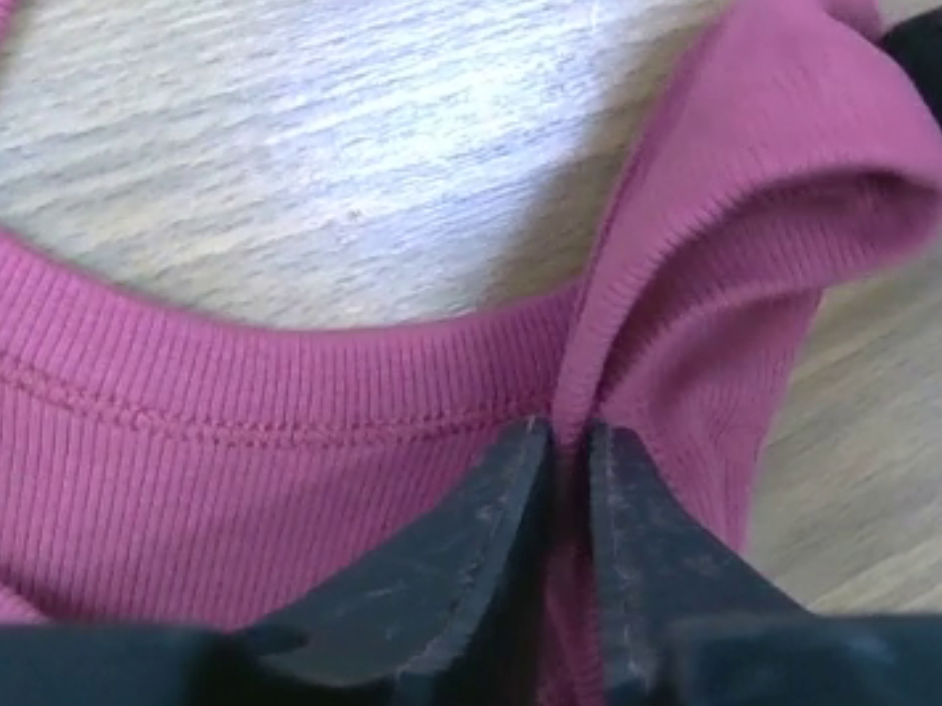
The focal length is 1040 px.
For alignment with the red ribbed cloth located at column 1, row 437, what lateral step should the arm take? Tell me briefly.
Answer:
It's 76 mm to the left.
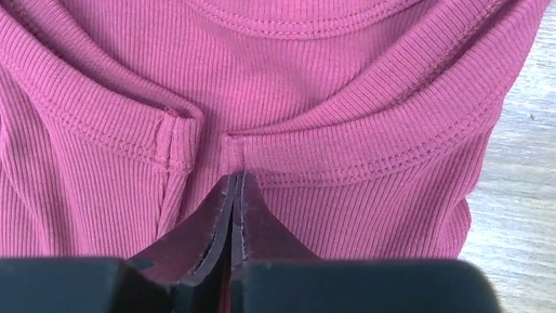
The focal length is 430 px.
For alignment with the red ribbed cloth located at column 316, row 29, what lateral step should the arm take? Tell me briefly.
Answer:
It's 27 mm to the right.
